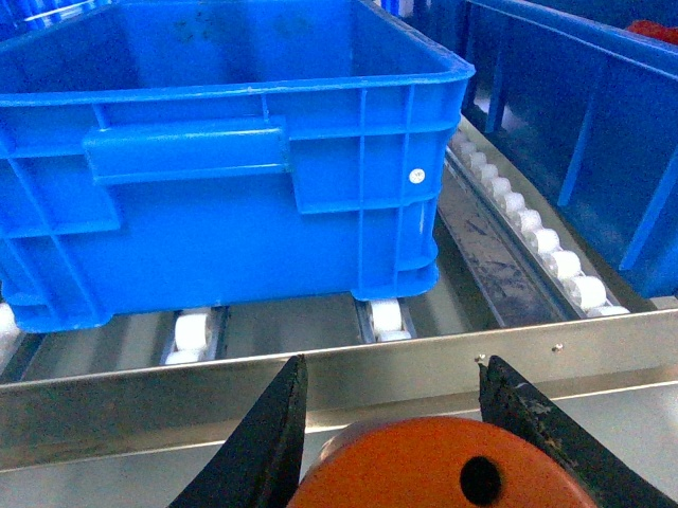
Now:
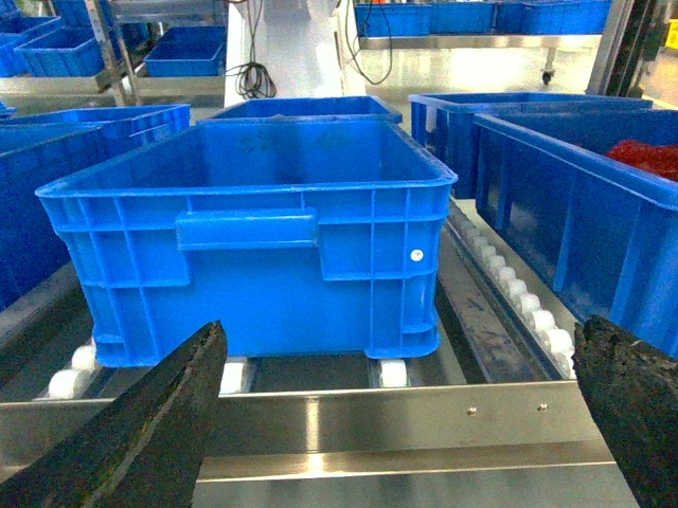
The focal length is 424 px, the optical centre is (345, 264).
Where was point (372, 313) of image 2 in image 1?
[361, 250]
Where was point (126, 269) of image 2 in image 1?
[26, 212]
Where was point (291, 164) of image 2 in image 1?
[243, 56]
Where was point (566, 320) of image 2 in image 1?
[571, 239]
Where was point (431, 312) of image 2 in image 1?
[431, 243]
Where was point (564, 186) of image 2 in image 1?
[583, 79]
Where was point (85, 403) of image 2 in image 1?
[5, 386]
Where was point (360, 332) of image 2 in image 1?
[347, 272]
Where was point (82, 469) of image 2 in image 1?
on the gripper
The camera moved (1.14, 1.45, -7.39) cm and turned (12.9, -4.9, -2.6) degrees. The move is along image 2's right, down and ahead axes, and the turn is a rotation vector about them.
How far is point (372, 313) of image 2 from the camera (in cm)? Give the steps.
Same point in image 1: (361, 250)
Lens distortion: small
Without the rotation = (361, 250) rotated by (-12.9, 4.9, 2.6) degrees = (397, 348)
Parallax in y = 348 − 313 = 35 px
Pixels from centre = 348 − 264 = 84 px
Depth = (focal length × move down − pixels from centre × move ahead) / parallax = (424 × 1.45 − 84 × (-7.39)) / 35 = (614.8 − (-620.76)) / 35 = 1235.56 / 35 = 35.3 cm
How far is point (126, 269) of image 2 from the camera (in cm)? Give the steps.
Same point in image 1: (26, 212)
Lens distortion: small
Without the rotation = (26, 212) rotated by (-12.9, 4.9, 2.6) degrees = (81, 295)
Parallax in x = 81 − 126 = -45 px
Pixels from centre = 81 − 345 = -264 px
Depth = (focal length × move right − pixels from centre × move ahead) / parallax = (424 × 1.14 − (-264) × (-7.39)) / (-45) = (483.36 − 1950.96) / (-45) = -1467.6 / (-45) = 32.6 cm
